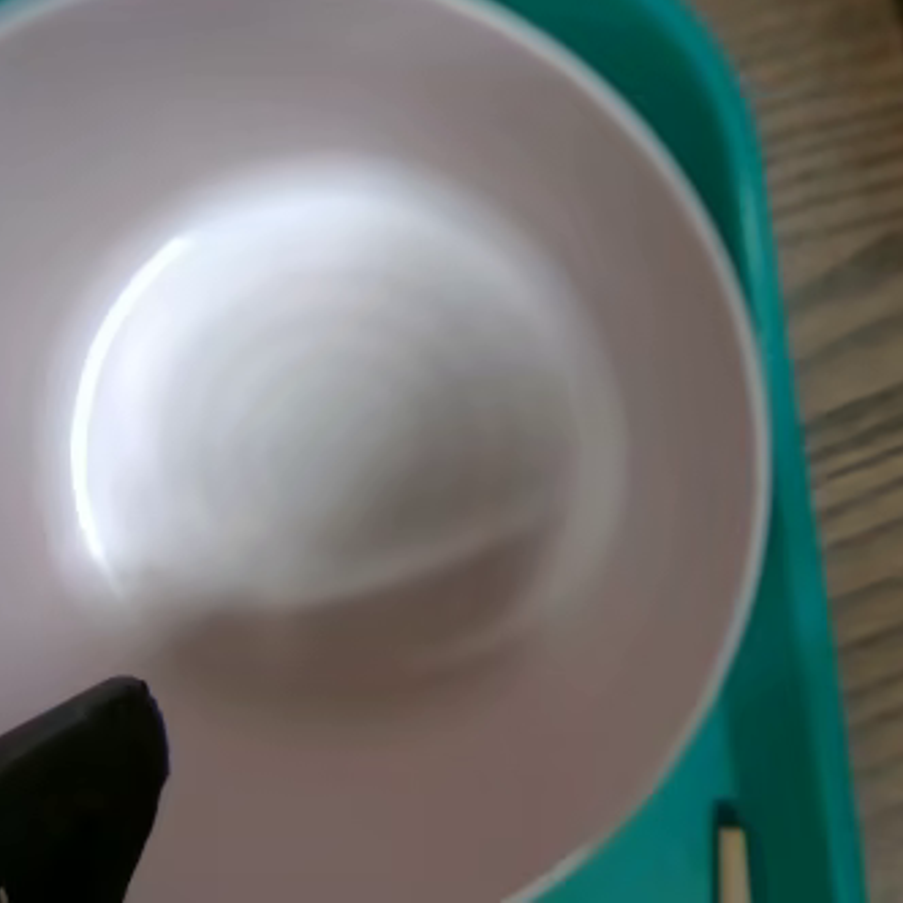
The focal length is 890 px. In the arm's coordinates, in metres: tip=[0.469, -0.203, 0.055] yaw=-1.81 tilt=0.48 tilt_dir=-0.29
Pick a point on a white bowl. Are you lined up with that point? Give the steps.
White bowl: pixel (240, 390)
Where the gripper would land: (554, 642)
Gap right in the picture ~ -0.053 m
Gap up in the picture ~ 0.039 m
Picture right, in the arm's axes = (cos(yaw), sin(yaw)) = (cos(-1.81), sin(-1.81)) = (-0.237, -0.972)
Picture up, in the arm's axes = (-sin(yaw), cos(yaw)) = (0.972, -0.237)
Move = gap right * picture right + gap up * picture up = -0.053 * (-0.237, -0.972) + 0.039 * (0.972, -0.237) = (0.050, 0.042) m
New position = tip + move = (0.469, -0.203) + (0.050, 0.042) = (0.519, -0.161) m
Length of the move = sqrt(0.050**2 + 0.042**2) = 0.065 m
Lined up (within 0.02 m)? 0.065 >= 0.02, so no
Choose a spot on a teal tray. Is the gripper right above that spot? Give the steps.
Teal tray: pixel (801, 713)
Where the gripper would land: (554, 642)
Gap right in the picture ~ 0.040 m
Gap up in the picture ~ -0.012 m
Picture right, in the arm's axes = (cos(yaw), sin(yaw)) = (cos(-1.81), sin(-1.81)) = (-0.237, -0.972)
Picture up, in the arm's axes = (-sin(yaw), cos(yaw)) = (0.972, -0.237)
Move = gap right * picture right + gap up * picture up = 0.040 * (-0.237, -0.972) + (-0.012) * (0.972, -0.237) = (-0.021, -0.036) m
New position = tip + move = (0.469, -0.203) + (-0.021, -0.036) = (0.448, -0.239) m
Length of the move = sqrt((-0.021)**2 + (-0.036)**2) = 0.042 m
Lined up (within 0.02 m)? 0.042 >= 0.02, so no
